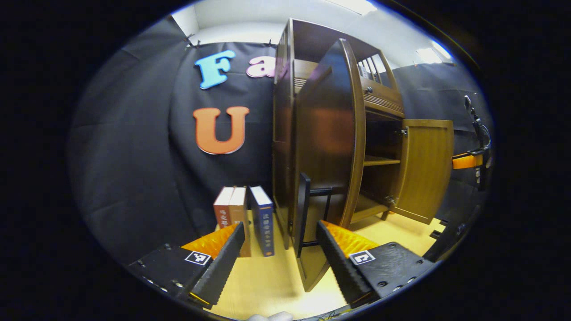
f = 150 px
Taking depth into account, pixel (223, 88) and pixel (312, 55) are 0.560m apart.
The distance separating pixel (373, 224) and pixel (218, 245) is roughly 0.726m.
The camera is separated from pixel (312, 55) by 0.592m.
